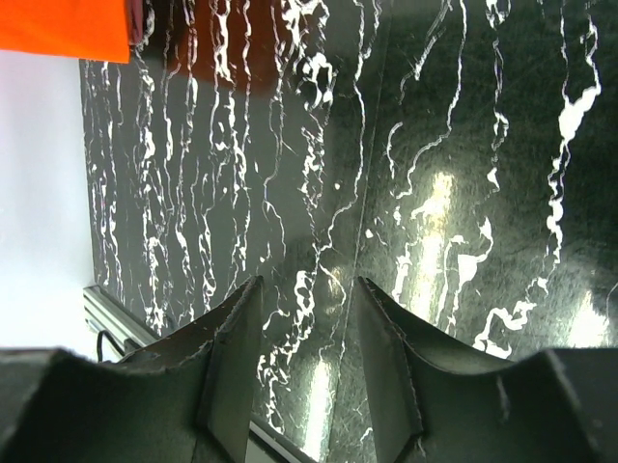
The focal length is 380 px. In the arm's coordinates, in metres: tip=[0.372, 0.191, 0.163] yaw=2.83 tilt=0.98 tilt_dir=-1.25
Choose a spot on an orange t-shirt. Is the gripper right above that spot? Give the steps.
Orange t-shirt: pixel (89, 29)
Going straight down, the gripper lands at: (452, 240)
Error right in the image ≈ -0.366 m
Error up in the image ≈ 0.206 m
Image right, in the arm's axes = (cos(yaw), sin(yaw)) = (cos(2.83), sin(2.83)) = (-0.952, 0.307)
Image up, in the arm's axes = (-sin(yaw), cos(yaw)) = (-0.307, -0.952)
Move = error right × image right + error up × image up = -0.366 × (-0.952, 0.307) + 0.206 × (-0.307, -0.952) = (0.285, -0.308) m
New position = tip + move = (0.372, 0.191) + (0.285, -0.308) = (0.657, -0.117) m
Length of the move = √(0.285² + (-0.308)²) = 0.420 m
Lined up (within 0.02 m)? 0.420 ≥ 0.02, so no
